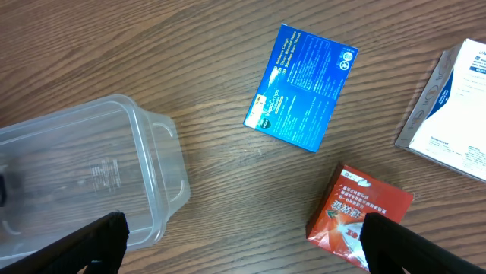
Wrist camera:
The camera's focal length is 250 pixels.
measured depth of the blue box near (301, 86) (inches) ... 10
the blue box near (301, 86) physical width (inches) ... 3
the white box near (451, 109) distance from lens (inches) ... 9
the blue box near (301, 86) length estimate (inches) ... 4
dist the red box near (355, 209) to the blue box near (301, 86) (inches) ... 5
